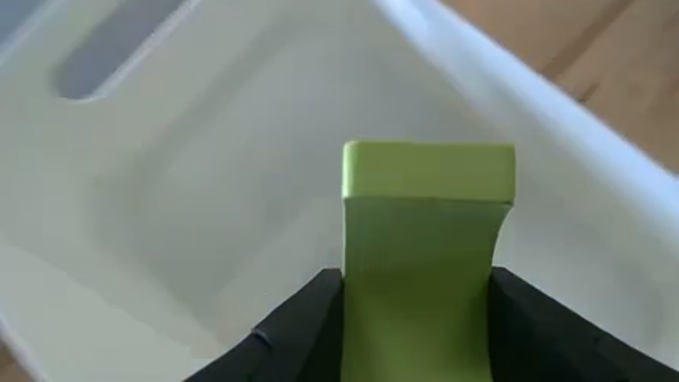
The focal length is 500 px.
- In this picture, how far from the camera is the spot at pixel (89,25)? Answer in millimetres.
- 154 millimetres
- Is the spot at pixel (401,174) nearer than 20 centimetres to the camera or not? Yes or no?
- yes
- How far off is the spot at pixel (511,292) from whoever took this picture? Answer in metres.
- 0.087 metres
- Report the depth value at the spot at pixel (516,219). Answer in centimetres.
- 17.6 centimetres
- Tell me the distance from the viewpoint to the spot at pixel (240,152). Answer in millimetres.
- 202 millimetres
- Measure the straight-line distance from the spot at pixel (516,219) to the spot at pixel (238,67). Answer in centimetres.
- 12.2 centimetres
